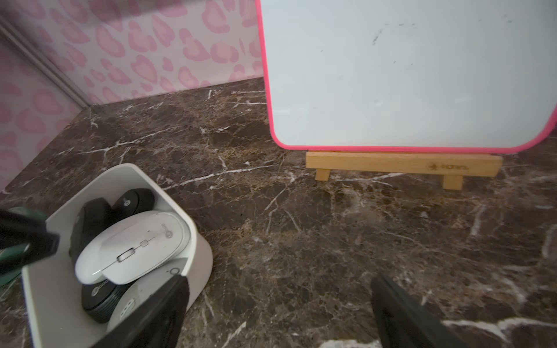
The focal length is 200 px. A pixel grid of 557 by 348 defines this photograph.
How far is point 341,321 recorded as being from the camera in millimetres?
196

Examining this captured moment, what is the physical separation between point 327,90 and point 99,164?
0.517 m

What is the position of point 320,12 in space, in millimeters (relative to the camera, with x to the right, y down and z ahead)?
(44, -149, 193)

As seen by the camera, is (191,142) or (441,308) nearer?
(441,308)

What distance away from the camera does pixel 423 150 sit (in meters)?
0.221

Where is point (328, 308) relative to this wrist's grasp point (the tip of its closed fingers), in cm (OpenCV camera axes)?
(5.4, 8.0, 10.9)

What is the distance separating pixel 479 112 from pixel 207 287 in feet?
1.137

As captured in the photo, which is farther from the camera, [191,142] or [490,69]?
[191,142]

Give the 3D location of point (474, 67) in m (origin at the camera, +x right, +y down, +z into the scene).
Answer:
(0.182, -0.092, 0.179)

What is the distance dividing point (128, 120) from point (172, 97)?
130 mm

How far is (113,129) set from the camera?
1.716 ft

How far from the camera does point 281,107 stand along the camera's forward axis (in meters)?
0.246

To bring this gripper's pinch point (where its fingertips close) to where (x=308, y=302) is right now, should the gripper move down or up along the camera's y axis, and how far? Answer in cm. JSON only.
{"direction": "down", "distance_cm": 7.8}

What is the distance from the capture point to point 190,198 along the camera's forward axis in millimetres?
330

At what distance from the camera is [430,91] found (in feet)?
0.643

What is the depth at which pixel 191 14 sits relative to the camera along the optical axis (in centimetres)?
45.7

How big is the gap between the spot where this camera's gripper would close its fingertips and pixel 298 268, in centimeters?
14.9

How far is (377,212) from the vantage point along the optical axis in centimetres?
24.7

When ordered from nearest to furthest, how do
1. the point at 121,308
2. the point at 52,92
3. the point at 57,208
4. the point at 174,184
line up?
the point at 121,308 → the point at 174,184 → the point at 57,208 → the point at 52,92

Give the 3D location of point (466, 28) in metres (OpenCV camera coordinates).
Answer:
(0.165, -0.118, 0.169)

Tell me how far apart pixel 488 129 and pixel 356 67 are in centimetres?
14.5

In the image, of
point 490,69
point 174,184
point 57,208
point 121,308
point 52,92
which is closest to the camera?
point 490,69

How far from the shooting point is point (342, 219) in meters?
0.253

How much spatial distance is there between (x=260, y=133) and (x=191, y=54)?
32.9 centimetres

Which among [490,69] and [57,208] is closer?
[490,69]

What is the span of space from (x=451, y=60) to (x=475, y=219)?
16.3cm

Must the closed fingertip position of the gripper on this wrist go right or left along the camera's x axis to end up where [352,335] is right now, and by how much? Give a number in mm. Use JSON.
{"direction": "right", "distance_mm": 73}
